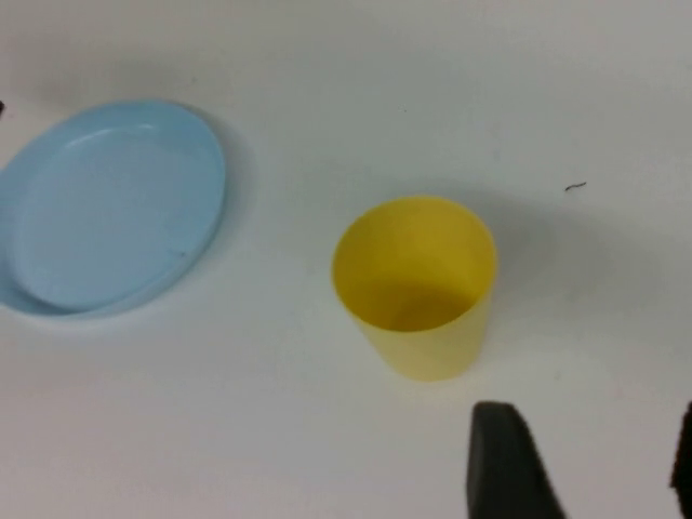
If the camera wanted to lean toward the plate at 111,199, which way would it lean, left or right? Left
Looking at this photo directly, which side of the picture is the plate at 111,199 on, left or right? Left
